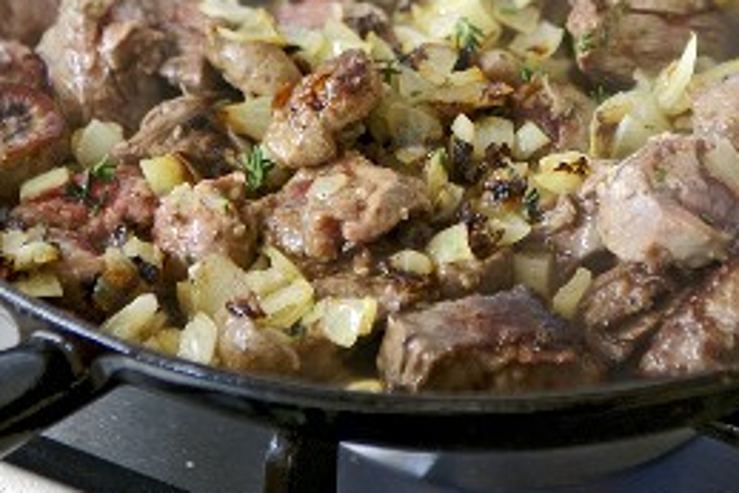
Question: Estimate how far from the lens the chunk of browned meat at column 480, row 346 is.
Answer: 73.4 cm

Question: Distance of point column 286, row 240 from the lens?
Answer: 78.3 cm

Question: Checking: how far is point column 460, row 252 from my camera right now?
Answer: 77.6 cm

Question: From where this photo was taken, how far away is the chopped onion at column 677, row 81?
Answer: 82.0 cm

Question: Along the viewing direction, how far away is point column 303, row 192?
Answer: 79.2 cm

